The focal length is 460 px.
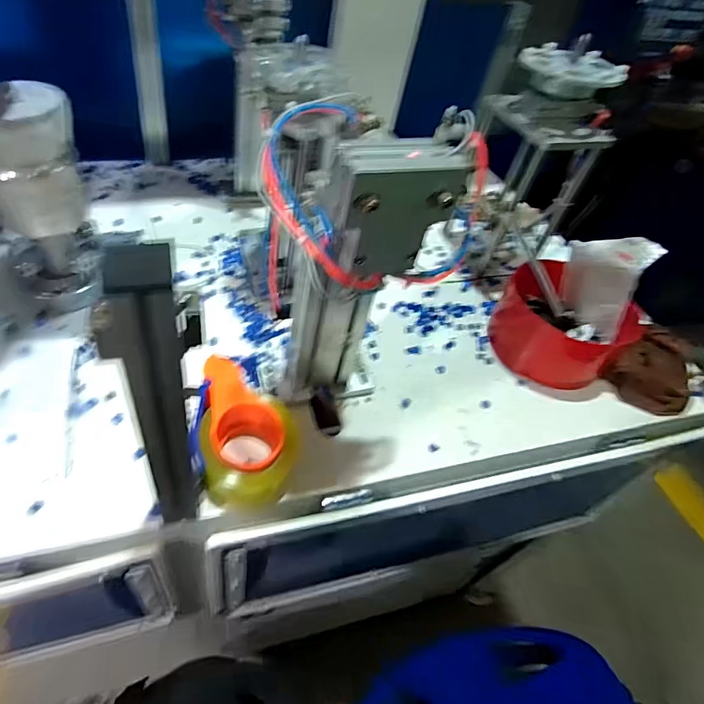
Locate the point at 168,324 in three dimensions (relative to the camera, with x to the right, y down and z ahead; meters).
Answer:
(-0.117, -0.018, 0.278)

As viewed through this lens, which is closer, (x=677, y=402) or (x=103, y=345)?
(x=103, y=345)

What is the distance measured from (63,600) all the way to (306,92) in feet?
4.53

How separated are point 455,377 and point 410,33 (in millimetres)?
630

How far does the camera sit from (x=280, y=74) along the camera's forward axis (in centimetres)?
49.2

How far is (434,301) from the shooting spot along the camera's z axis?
0.79 metres

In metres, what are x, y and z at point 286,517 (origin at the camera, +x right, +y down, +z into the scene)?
(-0.078, 0.180, 0.538)

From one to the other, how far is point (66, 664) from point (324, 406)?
109.3 centimetres

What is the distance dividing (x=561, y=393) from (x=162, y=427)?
0.59 meters

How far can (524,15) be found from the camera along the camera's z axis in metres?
0.91

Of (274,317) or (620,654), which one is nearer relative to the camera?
(274,317)

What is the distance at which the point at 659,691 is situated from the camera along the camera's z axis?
133.2 centimetres

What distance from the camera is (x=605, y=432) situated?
700mm

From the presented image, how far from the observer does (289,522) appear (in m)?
0.55

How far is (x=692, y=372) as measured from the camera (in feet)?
2.55

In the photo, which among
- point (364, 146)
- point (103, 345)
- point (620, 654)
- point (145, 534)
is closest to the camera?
point (103, 345)

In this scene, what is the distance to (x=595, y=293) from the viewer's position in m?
0.72

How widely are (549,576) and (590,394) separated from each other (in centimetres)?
83.6

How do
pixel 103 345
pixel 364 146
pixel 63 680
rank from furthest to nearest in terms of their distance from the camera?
1. pixel 63 680
2. pixel 364 146
3. pixel 103 345

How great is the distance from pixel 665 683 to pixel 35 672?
150.3cm

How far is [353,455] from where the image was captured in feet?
1.93

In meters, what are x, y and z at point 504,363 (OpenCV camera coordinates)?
(0.218, 0.011, 0.727)
